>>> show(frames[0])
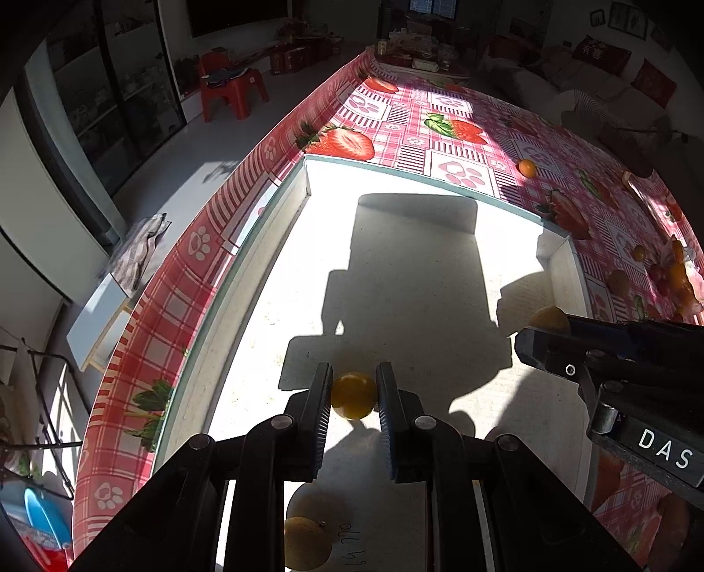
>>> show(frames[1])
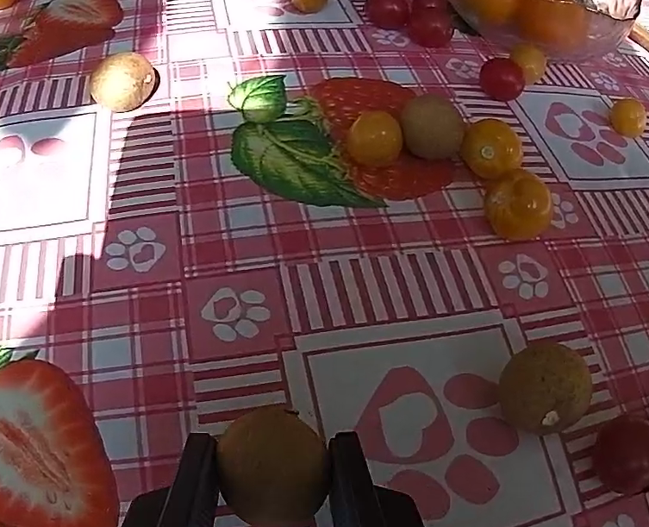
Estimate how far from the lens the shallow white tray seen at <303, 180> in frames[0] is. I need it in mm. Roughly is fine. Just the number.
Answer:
175
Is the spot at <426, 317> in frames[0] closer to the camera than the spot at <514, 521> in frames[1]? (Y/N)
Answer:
N
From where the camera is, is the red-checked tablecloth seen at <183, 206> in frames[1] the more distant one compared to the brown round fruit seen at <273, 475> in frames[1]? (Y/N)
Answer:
Y
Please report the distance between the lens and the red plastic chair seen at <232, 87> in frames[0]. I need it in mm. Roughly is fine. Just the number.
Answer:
1211
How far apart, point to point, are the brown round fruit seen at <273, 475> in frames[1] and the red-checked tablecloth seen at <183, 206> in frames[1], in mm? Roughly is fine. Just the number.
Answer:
102
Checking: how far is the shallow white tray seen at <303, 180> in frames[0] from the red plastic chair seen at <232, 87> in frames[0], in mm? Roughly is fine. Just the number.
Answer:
1812
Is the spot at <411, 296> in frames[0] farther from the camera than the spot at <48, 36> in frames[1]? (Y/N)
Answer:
N
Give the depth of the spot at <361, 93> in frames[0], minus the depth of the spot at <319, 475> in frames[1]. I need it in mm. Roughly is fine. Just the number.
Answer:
192
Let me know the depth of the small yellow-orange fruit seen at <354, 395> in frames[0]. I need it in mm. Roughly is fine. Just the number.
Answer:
109
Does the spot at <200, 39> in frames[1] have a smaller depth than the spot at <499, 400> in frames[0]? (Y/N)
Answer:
N
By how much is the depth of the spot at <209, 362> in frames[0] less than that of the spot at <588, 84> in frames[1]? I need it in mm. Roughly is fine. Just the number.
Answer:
147
